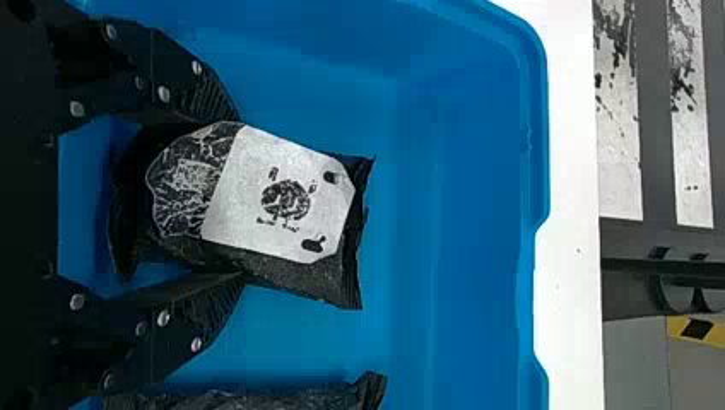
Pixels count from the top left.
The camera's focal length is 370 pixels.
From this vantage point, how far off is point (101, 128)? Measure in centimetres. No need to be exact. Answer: Around 15 cm.
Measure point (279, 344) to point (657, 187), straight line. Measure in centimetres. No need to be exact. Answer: Around 223 cm.
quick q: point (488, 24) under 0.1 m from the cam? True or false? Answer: False.
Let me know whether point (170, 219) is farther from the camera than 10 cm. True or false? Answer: True.
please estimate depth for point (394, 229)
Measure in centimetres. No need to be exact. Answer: Around 25 cm.
